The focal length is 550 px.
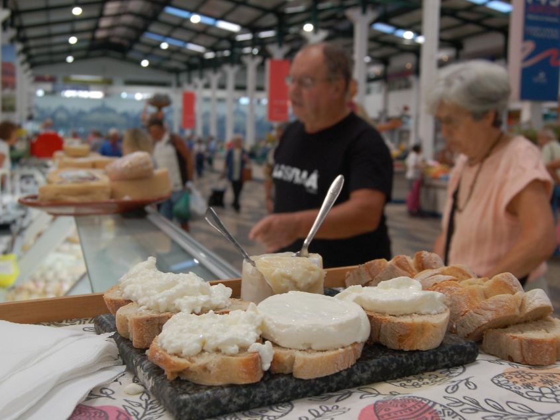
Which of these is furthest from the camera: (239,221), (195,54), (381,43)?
(195,54)

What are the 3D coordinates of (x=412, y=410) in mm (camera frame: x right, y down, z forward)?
(185, 281, 770)

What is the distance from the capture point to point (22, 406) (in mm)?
745

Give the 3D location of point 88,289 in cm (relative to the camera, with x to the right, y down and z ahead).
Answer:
(-89, 37, 255)

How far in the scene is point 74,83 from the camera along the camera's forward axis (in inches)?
1556

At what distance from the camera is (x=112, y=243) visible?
235cm

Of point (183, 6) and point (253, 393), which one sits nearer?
point (253, 393)

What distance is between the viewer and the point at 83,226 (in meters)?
2.76

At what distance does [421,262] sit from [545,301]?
0.94ft

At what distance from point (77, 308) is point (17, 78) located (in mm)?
20484

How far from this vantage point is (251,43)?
79.4 ft

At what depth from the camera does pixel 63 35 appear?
93.8ft

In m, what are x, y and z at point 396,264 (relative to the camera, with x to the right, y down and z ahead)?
(0.26, 0.12, 1.24)

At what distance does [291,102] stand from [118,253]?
123cm

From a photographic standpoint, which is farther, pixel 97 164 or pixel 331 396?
pixel 97 164

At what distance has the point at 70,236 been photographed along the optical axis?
3151mm

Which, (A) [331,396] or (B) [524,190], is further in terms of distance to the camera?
(B) [524,190]

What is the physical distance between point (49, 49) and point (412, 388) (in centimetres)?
3540

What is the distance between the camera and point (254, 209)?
43.7 ft

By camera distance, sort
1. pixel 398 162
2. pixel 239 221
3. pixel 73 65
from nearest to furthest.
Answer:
pixel 239 221
pixel 398 162
pixel 73 65

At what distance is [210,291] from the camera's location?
39.4 inches

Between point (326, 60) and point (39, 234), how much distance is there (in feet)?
7.40

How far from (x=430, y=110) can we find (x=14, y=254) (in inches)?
108
